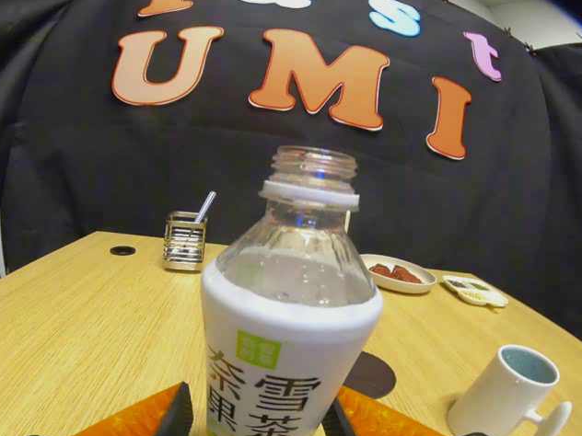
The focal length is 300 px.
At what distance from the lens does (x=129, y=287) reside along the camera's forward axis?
0.359 m

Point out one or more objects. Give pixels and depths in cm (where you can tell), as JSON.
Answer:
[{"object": "wooden table", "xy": [48, 338], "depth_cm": 20.2}, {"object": "small metal holder", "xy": [184, 242], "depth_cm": 46.8}, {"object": "clear plastic bottle", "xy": [280, 357]}, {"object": "white cup", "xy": [504, 398]}, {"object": "dark round coaster", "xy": [372, 375], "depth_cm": 25.8}]

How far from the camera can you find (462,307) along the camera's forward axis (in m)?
0.482

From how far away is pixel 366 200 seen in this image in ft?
2.369

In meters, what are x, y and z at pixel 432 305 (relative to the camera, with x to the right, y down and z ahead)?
(0.255, 0.165, 0.472)

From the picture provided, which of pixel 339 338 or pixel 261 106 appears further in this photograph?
pixel 261 106

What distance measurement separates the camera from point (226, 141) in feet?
2.150

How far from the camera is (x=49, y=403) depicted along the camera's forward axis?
126mm

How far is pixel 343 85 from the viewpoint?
2.182ft

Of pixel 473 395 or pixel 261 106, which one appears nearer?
pixel 473 395

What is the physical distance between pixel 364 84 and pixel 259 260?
0.739m

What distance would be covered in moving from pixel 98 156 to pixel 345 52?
2.239ft

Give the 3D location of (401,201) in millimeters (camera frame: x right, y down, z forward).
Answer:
(281, -55, 740)

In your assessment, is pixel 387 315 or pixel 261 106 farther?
pixel 261 106

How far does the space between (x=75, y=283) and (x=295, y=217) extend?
0.398 metres

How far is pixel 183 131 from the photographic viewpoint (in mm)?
641

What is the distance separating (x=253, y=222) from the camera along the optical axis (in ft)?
2.282

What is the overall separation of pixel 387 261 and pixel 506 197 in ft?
1.818
